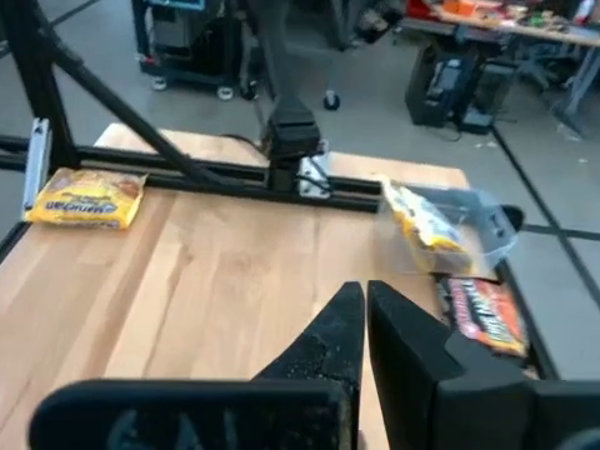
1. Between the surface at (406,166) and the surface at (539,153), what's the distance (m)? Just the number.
2.49
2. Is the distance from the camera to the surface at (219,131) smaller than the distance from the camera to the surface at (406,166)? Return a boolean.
False
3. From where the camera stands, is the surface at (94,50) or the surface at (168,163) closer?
surface at (168,163)
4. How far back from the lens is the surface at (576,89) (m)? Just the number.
3.18
